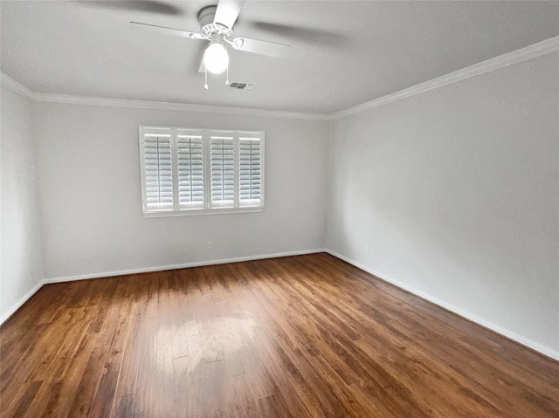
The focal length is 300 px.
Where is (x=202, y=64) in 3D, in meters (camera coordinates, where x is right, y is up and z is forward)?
(-0.61, 1.15, 2.34)

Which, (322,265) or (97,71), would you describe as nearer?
(97,71)

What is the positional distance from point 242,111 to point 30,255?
343 centimetres

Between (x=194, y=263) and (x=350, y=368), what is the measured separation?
3.13m

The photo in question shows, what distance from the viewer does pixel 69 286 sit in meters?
3.89

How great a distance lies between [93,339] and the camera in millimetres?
2684

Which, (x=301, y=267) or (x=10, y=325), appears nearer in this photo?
(x=10, y=325)

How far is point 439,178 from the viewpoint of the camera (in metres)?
3.33

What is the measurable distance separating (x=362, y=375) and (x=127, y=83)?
3.70m

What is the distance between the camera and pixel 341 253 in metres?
5.19

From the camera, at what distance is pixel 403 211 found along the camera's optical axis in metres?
3.85

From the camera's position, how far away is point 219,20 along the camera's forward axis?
1757mm

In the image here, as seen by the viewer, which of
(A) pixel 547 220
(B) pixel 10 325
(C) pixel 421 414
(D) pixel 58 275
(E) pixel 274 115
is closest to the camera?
(C) pixel 421 414

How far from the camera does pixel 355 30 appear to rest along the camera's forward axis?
2.15 metres

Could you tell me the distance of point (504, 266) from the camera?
276 cm

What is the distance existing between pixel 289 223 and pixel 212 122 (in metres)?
2.14

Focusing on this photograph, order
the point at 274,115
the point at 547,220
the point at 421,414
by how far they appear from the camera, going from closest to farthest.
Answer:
the point at 421,414, the point at 547,220, the point at 274,115

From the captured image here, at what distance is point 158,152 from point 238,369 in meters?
3.26

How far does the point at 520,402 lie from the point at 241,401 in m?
1.84

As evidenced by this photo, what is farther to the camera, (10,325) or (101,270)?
(101,270)

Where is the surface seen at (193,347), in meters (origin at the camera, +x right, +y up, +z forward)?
(-0.74, -1.20, 2.55)

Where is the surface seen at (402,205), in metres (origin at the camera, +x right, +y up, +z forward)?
(1.61, 0.05, 3.87)

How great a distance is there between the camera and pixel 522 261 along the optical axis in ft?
8.59
